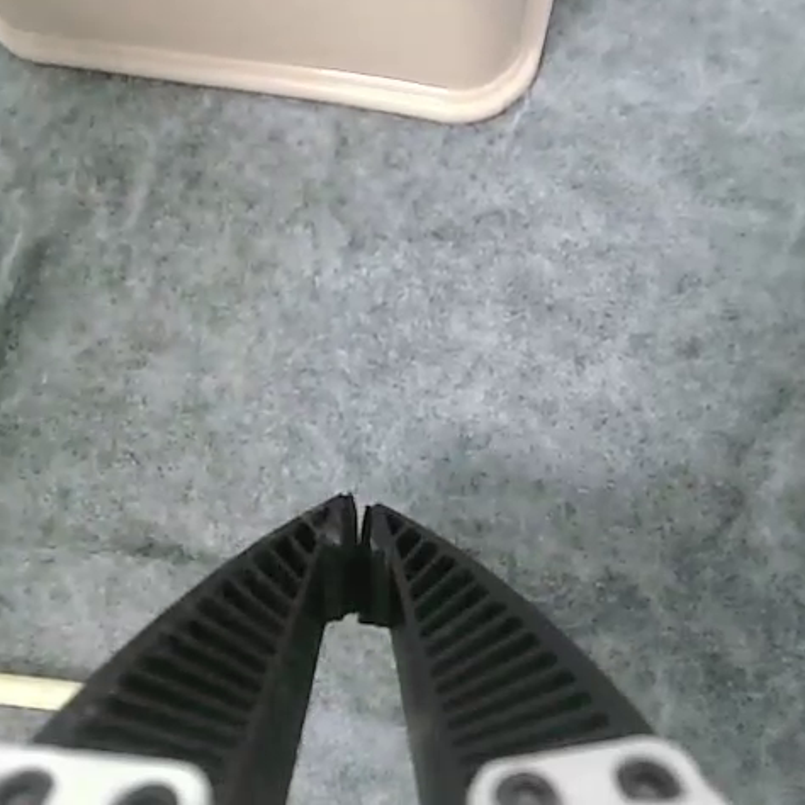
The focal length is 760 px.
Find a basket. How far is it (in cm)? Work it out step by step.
Pixel: (284, 41)
Edges: (16, 56), (540, 56)
Size in the image = 540 - 16 = 524 px
Real size ≈ 13.3 cm
Depth = focal length × real size / size in the image = 760 × 13.3 / 524 = 19.3 cm
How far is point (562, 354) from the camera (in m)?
0.16
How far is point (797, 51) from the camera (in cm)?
17.7
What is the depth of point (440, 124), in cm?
18.2
